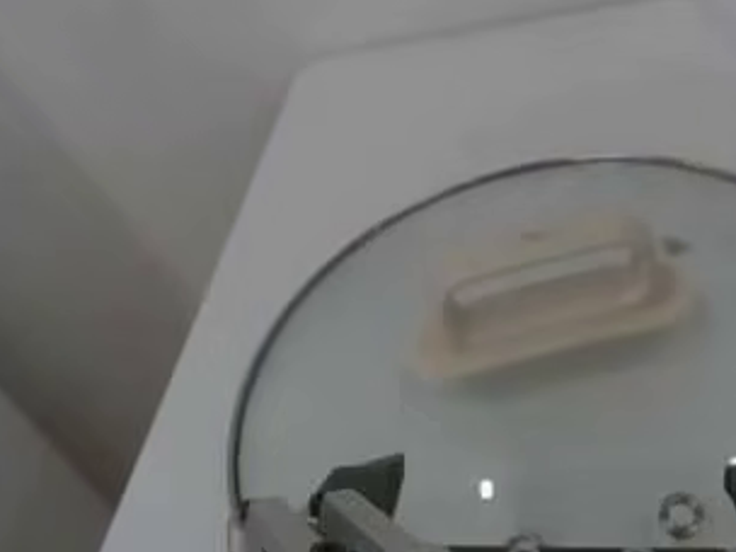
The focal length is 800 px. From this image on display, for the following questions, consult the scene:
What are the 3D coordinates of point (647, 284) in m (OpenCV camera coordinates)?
(0.106, 0.003, 0.289)

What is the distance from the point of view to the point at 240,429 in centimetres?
35.8

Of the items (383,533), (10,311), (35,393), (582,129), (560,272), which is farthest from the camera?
(35,393)

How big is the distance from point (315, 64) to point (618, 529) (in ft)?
1.459

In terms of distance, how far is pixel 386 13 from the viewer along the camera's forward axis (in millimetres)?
590

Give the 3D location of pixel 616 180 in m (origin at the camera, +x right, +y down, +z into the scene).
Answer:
(0.128, -0.050, 0.397)

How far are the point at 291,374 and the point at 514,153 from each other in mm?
183

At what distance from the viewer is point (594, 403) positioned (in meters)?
0.301

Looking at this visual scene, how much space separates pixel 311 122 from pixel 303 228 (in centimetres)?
11.5

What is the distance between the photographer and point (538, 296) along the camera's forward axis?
29.2 cm

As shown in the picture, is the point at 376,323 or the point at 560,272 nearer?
the point at 560,272

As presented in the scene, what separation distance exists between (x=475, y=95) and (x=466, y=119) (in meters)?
0.029

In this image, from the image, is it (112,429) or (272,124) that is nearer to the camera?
(272,124)

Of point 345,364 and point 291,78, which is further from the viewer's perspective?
point 291,78

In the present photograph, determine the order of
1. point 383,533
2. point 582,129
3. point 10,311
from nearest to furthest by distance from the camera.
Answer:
point 383,533, point 582,129, point 10,311

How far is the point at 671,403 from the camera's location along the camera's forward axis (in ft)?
0.950

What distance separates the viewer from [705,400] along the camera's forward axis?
28.6 centimetres

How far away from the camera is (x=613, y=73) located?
1.602ft

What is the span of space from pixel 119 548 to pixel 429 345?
151 millimetres

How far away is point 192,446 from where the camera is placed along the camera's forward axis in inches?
14.50

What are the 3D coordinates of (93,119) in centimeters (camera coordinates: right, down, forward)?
(-20.9, -12.2, 67.6)

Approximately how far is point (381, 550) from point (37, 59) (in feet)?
1.928

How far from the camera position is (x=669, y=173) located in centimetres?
39.0
